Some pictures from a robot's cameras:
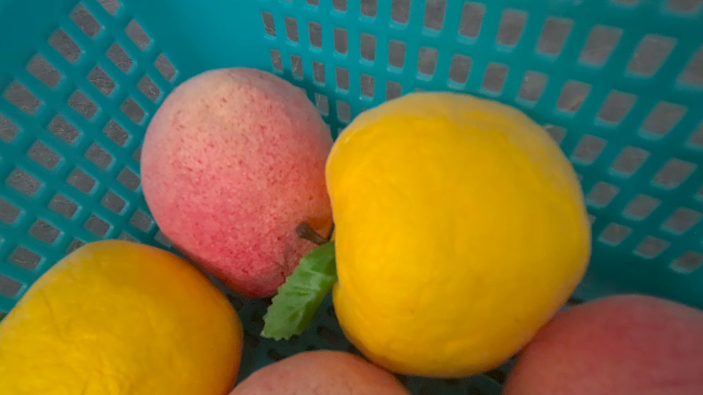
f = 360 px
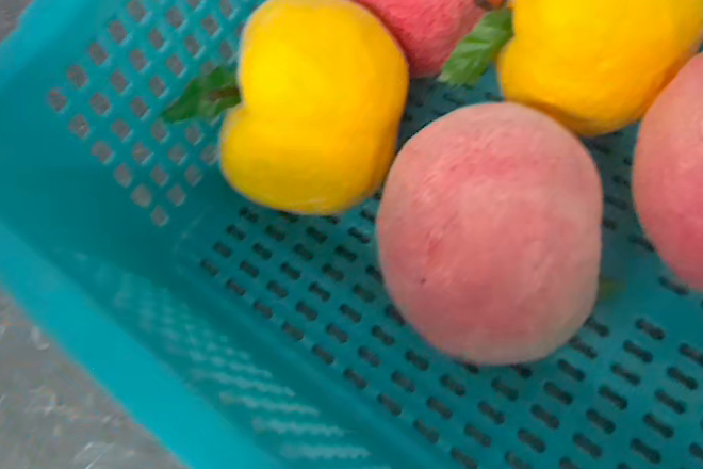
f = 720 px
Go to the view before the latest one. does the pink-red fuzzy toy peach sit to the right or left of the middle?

left

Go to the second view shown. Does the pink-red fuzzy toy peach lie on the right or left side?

right

